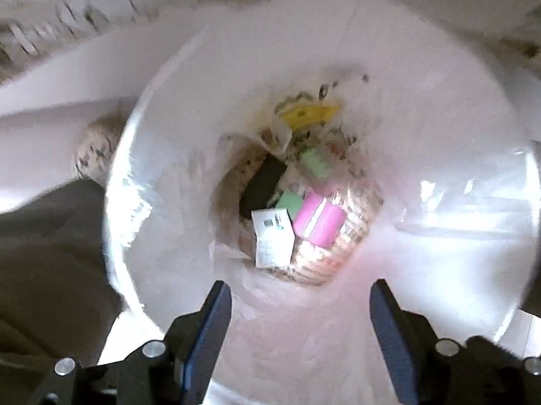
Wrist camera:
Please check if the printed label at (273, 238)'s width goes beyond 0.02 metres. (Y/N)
Y
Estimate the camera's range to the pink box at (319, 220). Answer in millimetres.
387
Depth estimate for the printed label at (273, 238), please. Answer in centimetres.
37.6
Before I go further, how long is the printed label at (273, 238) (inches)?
2.9
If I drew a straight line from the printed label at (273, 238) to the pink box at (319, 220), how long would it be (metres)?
0.061
